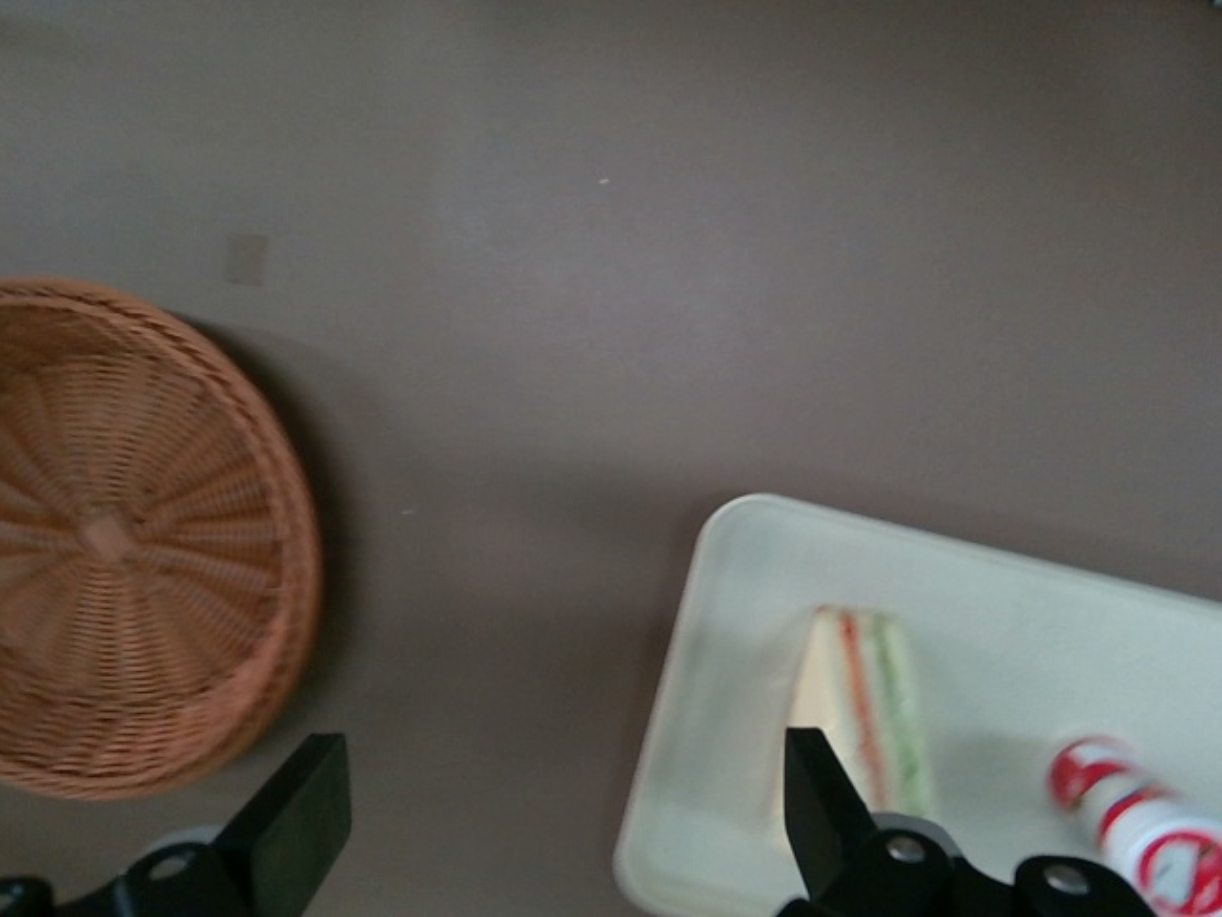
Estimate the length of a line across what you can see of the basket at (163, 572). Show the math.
True span ≈ 26.9 cm
Edges: (160, 312), (160, 789)
Span in the image = 789 - 312 = 477 px
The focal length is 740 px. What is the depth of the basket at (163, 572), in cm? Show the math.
Depth = focal length · true span / span in the image = 740 · 26.9 / 477 = 41.7 cm
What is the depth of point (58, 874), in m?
0.495
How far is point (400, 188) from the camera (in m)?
0.426
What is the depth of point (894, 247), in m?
0.409
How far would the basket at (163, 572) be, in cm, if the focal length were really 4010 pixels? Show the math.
Depth = focal length · true span / span in the image = 4010 · 26.9 / 477 = 226.1 cm
